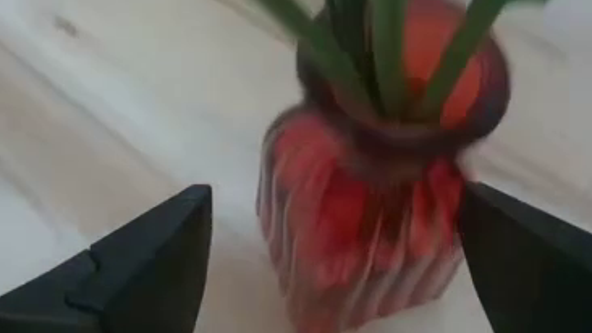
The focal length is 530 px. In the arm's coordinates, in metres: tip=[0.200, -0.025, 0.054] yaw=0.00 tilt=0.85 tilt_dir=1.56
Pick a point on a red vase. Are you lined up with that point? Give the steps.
Red vase: pixel (361, 177)
Where the gripper would land, going straight down: (332, 218)
Gap right in the picture: about 0.006 m
Gap up in the picture: about 0.006 m
Picture right, in the arm's axes = (cos(yaw), sin(yaw)) = (cos(0.00), sin(0.00)) = (1.000, 0.000)
Picture up, in the arm's axes = (-sin(yaw), cos(yaw)) = (0.000, 1.000)
Move = gap right * picture right + gap up * picture up = 0.006 * (1.000, 0.000) + 0.006 * (0.000, 1.000) = (0.006, 0.006) m
Goal = tip + move = (0.200, -0.025) + (0.006, 0.006) = (0.206, -0.019) m
Distance to move = sqrt(0.006^2 + 0.006^2) = 0.008 m
Lined up (within 0.02 m)? 0.008 < 0.02, so yes
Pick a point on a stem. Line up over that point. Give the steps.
Stem: pixel (484, 10)
Where the gripper would land, going straight down: (332, 218)
Gap right in the picture: about 0.018 m
Gap up in the picture: about 0.014 m
Picture right, in the arm's axes = (cos(yaw), sin(yaw)) = (cos(0.00), sin(0.00)) = (1.000, 0.000)
Picture up, in the arm's axes = (-sin(yaw), cos(yaw)) = (0.000, 1.000)
Move = gap right * picture right + gap up * picture up = 0.018 * (1.000, 0.000) + 0.014 * (0.000, 1.000) = (0.018, 0.014) m
Goal = tip + move = (0.200, -0.025) + (0.018, 0.014) = (0.218, -0.011) m
Distance to move = sqrt(0.018^2 + 0.014^2) = 0.023 m
Lined up before the move (within 0.02 m)? 0.023 >= 0.02, so no
